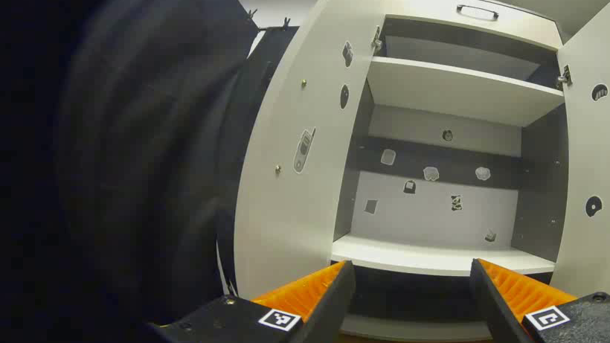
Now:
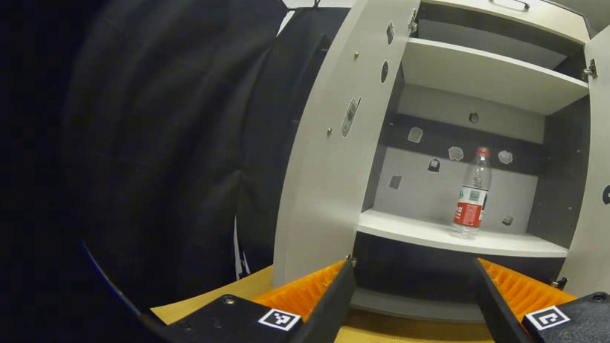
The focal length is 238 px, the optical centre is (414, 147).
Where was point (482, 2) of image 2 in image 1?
[449, 14]
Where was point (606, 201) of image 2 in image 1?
[590, 213]
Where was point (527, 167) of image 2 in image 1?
[506, 182]
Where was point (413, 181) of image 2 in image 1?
[390, 204]
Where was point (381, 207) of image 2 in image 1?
[358, 232]
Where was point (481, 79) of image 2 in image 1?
[451, 95]
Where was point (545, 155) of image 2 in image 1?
[523, 169]
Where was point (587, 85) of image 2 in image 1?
[562, 93]
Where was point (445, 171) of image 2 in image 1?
[422, 192]
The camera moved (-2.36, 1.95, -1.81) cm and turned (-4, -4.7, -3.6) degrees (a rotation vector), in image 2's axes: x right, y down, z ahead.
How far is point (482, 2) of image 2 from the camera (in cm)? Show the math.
In image 1: (449, 14)
Lens distortion: too large to triangulate
Depth by eye ≈ 50.8 cm
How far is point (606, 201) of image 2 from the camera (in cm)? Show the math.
In image 1: (590, 213)
Lens distortion: too large to triangulate
Depth by eye ≈ 33.3 cm
